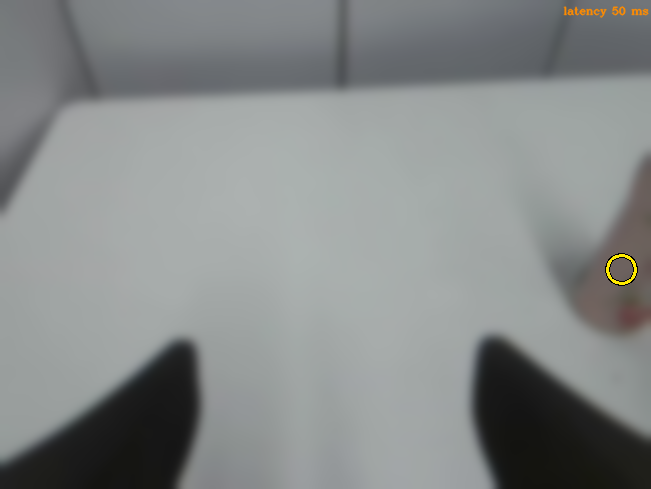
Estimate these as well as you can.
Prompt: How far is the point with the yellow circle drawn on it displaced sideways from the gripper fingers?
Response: Right: 21.1 centimeters.

